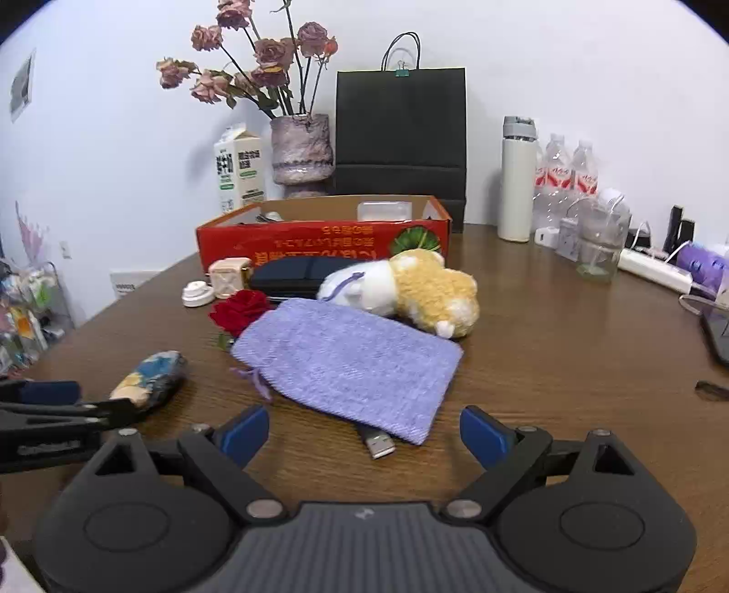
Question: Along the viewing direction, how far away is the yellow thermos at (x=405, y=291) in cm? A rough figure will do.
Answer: not in view

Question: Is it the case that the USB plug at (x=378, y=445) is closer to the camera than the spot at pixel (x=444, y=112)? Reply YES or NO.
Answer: YES

